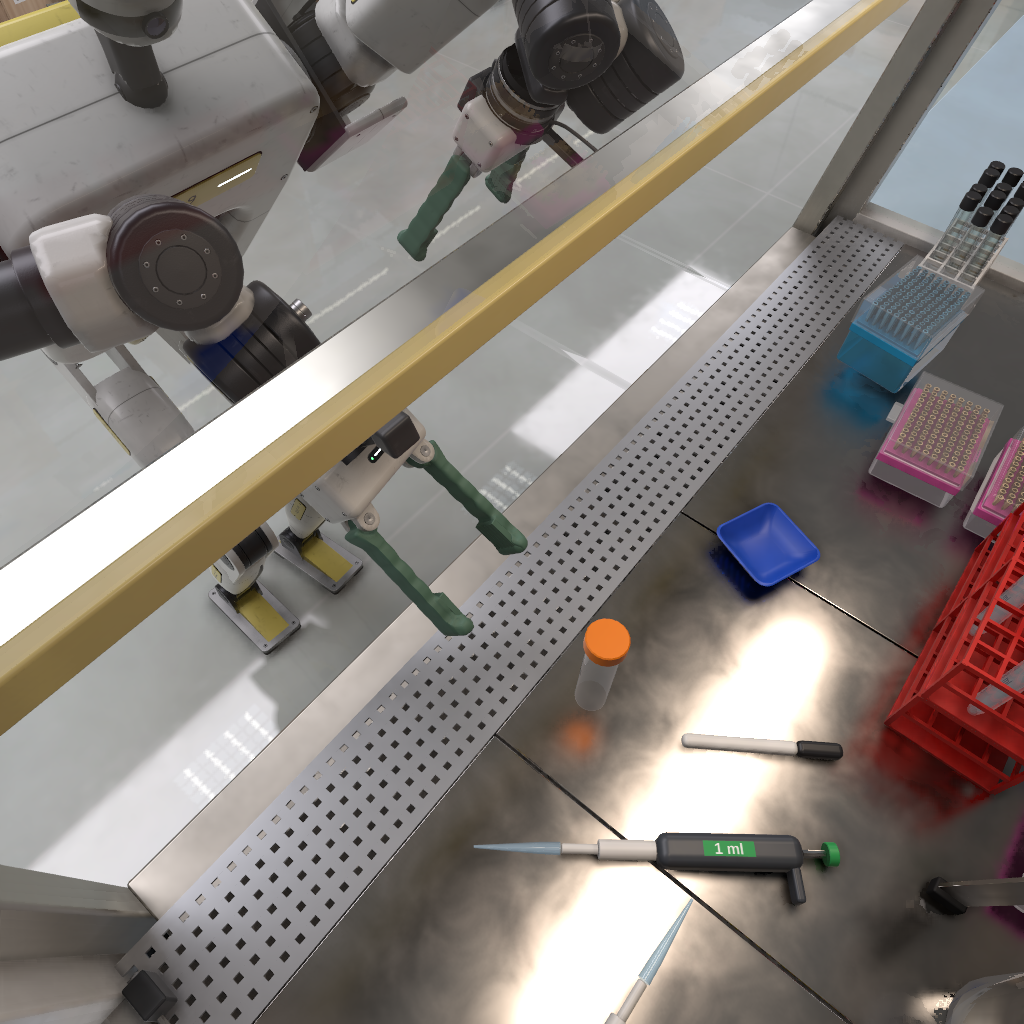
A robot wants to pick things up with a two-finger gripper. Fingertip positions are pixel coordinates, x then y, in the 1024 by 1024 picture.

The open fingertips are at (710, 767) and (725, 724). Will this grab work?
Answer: Yes

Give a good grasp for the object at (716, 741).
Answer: [[757, 731], [761, 768]]

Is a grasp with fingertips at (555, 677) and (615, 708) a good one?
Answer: No

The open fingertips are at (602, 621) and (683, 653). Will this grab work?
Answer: No

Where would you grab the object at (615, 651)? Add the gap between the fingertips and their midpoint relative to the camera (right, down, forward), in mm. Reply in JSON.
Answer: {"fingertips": [[569, 644], [636, 667]], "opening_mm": 56, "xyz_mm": [73, 116, 606]}

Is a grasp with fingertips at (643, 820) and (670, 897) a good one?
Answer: Yes

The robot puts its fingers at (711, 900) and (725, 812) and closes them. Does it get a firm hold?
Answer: Yes

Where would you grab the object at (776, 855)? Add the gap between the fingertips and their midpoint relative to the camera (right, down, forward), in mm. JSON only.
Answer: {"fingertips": [[636, 878], [639, 827]], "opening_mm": 38, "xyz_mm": [100, 270, 597]}

